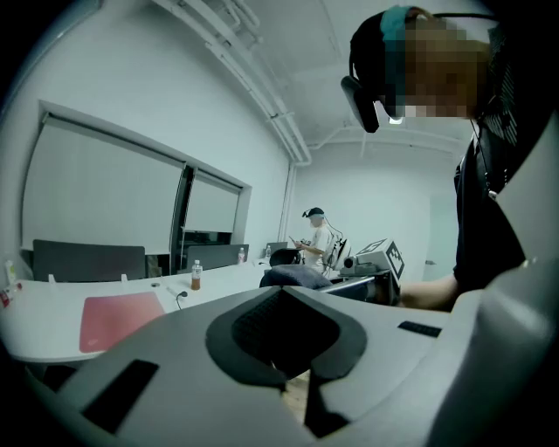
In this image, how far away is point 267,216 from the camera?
2.090 metres

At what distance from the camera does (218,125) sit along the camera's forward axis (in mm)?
1085

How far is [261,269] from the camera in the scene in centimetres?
146.0

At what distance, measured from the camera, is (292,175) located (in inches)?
101.80

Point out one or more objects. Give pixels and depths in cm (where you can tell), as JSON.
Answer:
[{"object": "white table", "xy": [44, 319]}, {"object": "drink bottle", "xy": [196, 274], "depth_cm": 77.3}]

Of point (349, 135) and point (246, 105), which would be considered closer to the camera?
point (246, 105)

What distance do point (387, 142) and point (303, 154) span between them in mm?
1774

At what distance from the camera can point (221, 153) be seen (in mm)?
1185

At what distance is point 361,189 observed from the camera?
216.4 centimetres

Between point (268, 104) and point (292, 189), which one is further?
point (292, 189)

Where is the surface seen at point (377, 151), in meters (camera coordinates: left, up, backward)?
(-1.946, 1.427, -2.052)

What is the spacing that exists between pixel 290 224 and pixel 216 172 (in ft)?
5.765

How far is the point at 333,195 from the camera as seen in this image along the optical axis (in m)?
2.370

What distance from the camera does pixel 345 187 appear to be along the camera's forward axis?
228.4 centimetres

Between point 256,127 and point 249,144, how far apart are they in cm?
33.8

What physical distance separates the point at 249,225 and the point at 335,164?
2.055 m

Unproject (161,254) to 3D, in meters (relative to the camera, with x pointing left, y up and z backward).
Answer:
(1.021, -0.268, -0.903)

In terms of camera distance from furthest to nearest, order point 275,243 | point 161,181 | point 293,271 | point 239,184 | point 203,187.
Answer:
point 275,243
point 239,184
point 203,187
point 161,181
point 293,271
